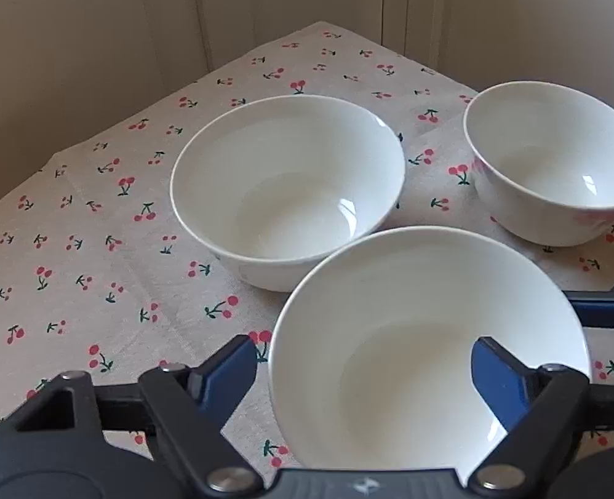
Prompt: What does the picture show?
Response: Three white bowls sit on a cherry-print cloth, with an open gripper in front of them.

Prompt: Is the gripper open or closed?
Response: The gripper is open.

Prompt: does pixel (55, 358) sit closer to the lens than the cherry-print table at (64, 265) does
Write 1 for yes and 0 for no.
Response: 1

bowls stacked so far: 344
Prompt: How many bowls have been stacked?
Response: 344 bowls

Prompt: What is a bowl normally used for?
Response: It is used for holding or serving food.

